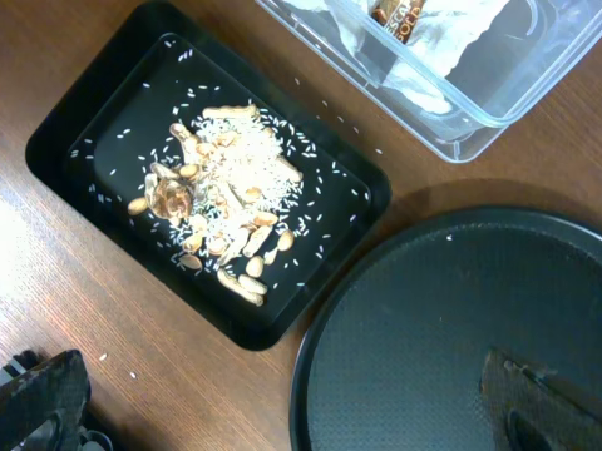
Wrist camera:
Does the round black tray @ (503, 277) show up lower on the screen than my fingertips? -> No
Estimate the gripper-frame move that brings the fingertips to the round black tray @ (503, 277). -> Right by 19.6 cm, down by 13.2 cm, forward by 24.2 cm
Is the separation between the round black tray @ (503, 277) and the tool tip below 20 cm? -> No
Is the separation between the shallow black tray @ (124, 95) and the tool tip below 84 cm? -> Yes
